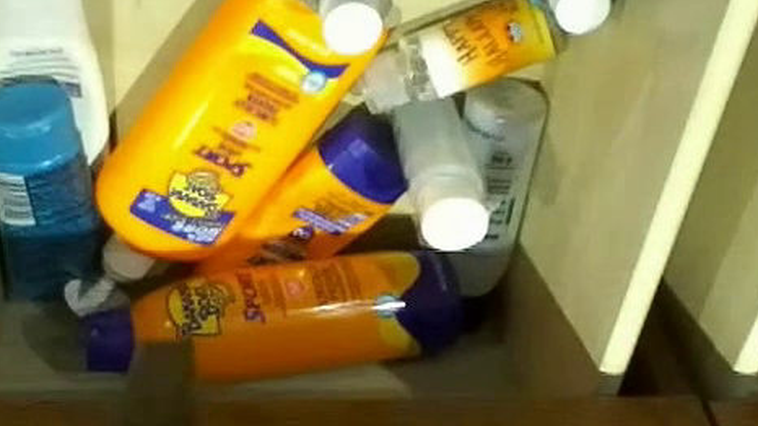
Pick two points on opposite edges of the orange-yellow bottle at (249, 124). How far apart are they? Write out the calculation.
Actual span: about 7.2 cm
Endpoints: (174, 69), (295, 158)
Span in pixels = sqrt((295 - 174)^2 + (158 - 69)^2) = 150 px
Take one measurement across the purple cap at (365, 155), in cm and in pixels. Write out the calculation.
Actual span: about 4.9 cm
Endpoints: (337, 122), (401, 196)
Span in pixels = sqrt((401 - 337)^2 + (196 - 122)^2) = 98 px
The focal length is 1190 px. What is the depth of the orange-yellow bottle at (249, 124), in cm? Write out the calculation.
Distance = focal length * actual span / span in pixels = 1190 * 7.2 / 150 = 57.1 cm
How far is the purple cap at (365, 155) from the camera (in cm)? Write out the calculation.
Distance = focal length * actual span / span in pixels = 1190 * 4.9 / 98 = 59.5 cm
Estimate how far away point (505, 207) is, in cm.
61.1
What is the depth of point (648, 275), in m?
0.488
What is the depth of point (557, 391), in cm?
56.3
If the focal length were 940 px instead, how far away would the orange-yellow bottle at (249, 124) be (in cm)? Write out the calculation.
Distance = focal length * actual span / span in pixels = 940 * 7.2 / 150 = 45.1 cm
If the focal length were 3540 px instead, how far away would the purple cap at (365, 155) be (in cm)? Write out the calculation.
Distance = focal length * actual span / span in pixels = 3540 * 4.9 / 98 = 177.0 cm
